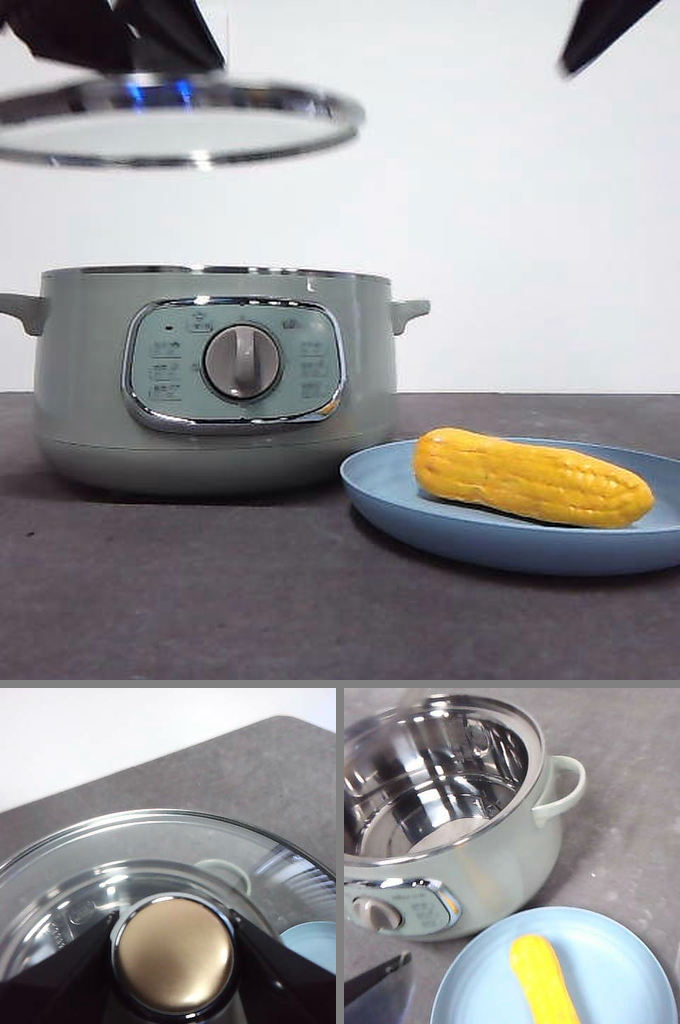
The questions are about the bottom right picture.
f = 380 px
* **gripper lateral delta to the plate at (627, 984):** 7 centimetres to the right
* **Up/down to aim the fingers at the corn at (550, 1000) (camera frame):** Down
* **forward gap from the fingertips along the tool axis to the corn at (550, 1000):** 13 centimetres
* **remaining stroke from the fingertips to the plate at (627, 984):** 17 centimetres
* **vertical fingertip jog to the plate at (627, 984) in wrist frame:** 13 centimetres down
